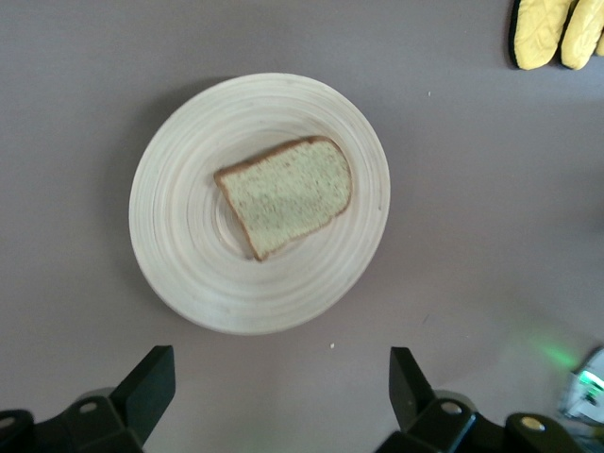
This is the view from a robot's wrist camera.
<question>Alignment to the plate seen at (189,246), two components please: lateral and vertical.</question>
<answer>120 mm to the left and 22 mm up</answer>
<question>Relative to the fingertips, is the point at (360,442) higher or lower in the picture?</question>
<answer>Lower</answer>
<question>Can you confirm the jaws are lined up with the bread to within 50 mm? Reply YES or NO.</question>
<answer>NO</answer>
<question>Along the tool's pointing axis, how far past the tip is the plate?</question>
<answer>Approx. 249 mm</answer>
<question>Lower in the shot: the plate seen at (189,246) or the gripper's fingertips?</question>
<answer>The gripper's fingertips</answer>
